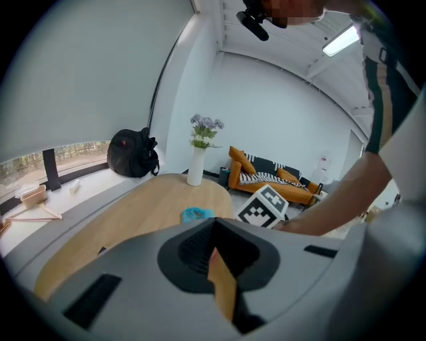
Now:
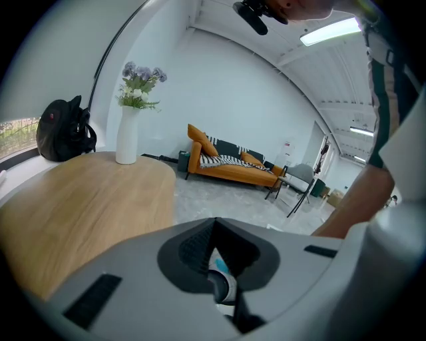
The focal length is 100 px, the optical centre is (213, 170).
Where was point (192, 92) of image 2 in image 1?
[230, 115]
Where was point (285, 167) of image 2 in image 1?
[321, 184]
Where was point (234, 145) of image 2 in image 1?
[270, 161]
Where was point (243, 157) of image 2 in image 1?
[279, 174]
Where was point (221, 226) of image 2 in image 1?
on the gripper
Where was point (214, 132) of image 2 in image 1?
[251, 150]
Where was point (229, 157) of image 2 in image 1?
[266, 174]
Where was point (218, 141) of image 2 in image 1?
[255, 158]
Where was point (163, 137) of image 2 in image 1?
[206, 155]
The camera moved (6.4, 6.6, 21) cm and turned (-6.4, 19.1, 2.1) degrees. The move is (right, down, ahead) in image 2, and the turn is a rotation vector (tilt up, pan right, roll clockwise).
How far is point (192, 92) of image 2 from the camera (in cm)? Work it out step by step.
In image 1: (230, 115)
Lens distortion: too large to triangulate
Depth by eye ≈ 147.2 cm
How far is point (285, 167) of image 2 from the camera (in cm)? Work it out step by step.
In image 1: (321, 184)
Lens distortion: too large to triangulate
Depth by eye ≈ 148.4 cm
